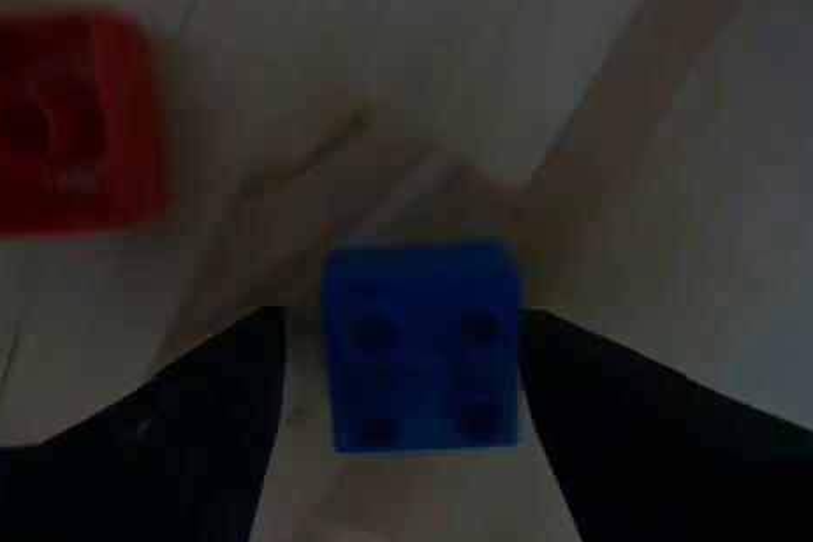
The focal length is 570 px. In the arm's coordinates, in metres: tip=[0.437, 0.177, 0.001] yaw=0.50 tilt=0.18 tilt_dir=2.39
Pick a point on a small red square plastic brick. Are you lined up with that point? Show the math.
Small red square plastic brick: pixel (18, 122)
Spot straight below the gripper: (409, 329)
Offset right in the picture ≈ -0.060 m
Offset up in the picture ≈ 0.038 m
Picture right, in the arm's axes = (cos(yaw), sin(yaw)) = (cos(0.50), sin(0.50)) = (0.878, 0.479)
Picture up, in the arm's axes = (-sin(yaw), cos(yaw)) = (-0.479, 0.878)
Move = offset right × picture right + offset up × picture up = -0.060 × (0.878, 0.479) + 0.038 × (-0.479, 0.878) = (-0.071, 0.005) m
New position = tip + move = (0.437, 0.177) + (-0.071, 0.005) = (0.366, 0.182) m
Distance to move = √((-0.071)² + 0.005²) = 0.071 m
Lined up (within 0.02 m)? 0.071 ≥ 0.02, so no
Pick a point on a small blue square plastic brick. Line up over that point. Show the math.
Small blue square plastic brick: pixel (419, 344)
Spot straight below the gripper: (409, 329)
Offset right in the picture ≈ 0.002 m
Offset up in the picture ≈ 0.001 m
Picture right, in the arm's axes = (cos(yaw), sin(yaw)) = (cos(0.50), sin(0.50)) = (0.878, 0.479)
Picture up, in the arm's axes = (-sin(yaw), cos(yaw)) = (-0.479, 0.878)
Move = offset right × picture right + offset up × picture up = 0.002 × (0.878, 0.479) + 0.001 × (-0.479, 0.878) = (0.001, 0.002) m
New position = tip + move = (0.437, 0.177) + (0.001, 0.002) = (0.438, 0.179) m
Distance to move = √(0.001² + 0.002²) = 0.002 m
Lined up already (within 0.02 m)? 0.002 < 0.02, so yes
